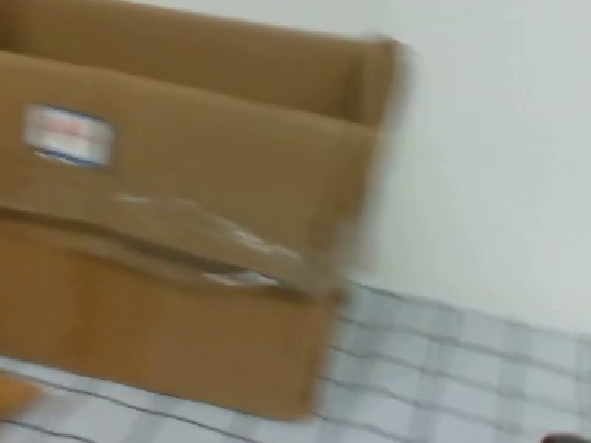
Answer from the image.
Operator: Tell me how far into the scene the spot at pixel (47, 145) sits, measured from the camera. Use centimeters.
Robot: Depth: 43.5 centimeters.
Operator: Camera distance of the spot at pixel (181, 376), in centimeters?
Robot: Around 50.1 centimeters.
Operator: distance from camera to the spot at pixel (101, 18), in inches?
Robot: The camera is 23.2 inches from the spot at pixel (101, 18).
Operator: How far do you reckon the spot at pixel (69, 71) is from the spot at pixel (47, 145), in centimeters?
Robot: I get 4.1 centimeters.
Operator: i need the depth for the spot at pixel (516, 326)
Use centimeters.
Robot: Maybe 65.6 centimeters.
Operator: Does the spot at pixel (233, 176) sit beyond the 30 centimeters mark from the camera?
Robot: yes
